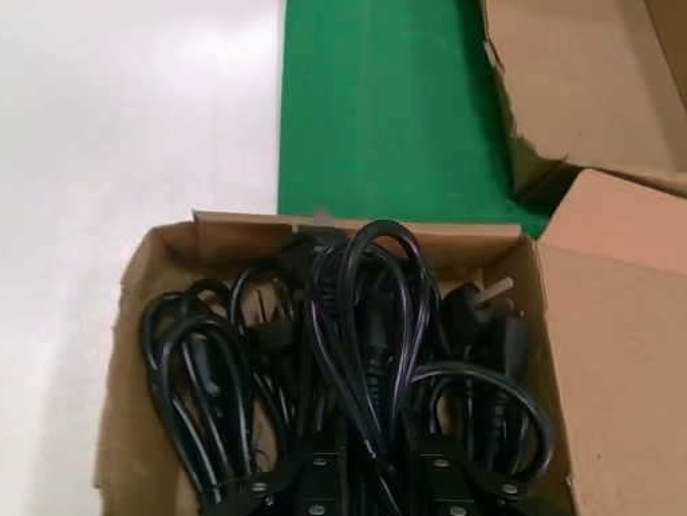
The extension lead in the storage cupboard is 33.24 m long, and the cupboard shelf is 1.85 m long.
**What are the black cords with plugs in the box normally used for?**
They are normally used to connect electrical devices to a power outlet.

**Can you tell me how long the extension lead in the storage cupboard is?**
The extension lead in the storage cupboard is 33.24 m long.

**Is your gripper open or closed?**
My gripper is nearly closed, with only a narrow gap between its jaws.

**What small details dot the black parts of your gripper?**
Round, silvery screw heads

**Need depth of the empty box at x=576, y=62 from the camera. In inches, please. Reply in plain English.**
The camera is 17.1 inches from the empty box at x=576, y=62.

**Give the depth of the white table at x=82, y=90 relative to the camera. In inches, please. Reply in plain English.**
It's about 12.9 inches away.

